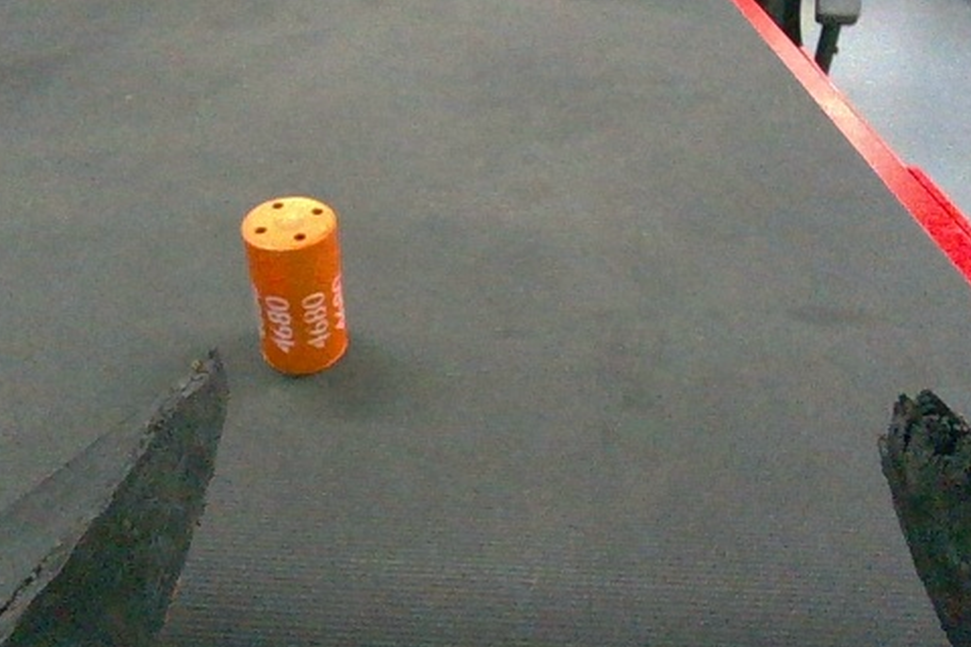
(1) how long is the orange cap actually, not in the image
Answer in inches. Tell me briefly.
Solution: Approximately 3.6 in.
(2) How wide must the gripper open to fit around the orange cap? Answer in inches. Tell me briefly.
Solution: 1.7 in wide.
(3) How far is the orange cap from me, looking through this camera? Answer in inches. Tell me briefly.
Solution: The camera is 15.1 in from the orange cap.
